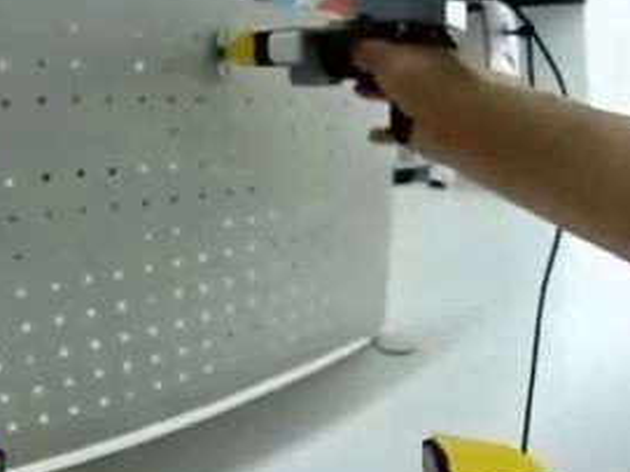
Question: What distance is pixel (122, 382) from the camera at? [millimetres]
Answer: Its depth is about 363 mm.

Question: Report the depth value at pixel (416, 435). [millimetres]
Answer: I'd say 411 mm.

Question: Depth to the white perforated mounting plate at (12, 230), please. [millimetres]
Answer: I'd say 282 mm.

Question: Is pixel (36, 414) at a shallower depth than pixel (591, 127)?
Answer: nope

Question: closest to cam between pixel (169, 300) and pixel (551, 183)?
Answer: Pixel (551, 183) is the nearer one.

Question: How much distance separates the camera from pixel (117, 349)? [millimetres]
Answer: 356 mm or so.

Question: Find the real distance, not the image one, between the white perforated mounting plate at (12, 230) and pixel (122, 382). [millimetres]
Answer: Around 153 mm, point to point.

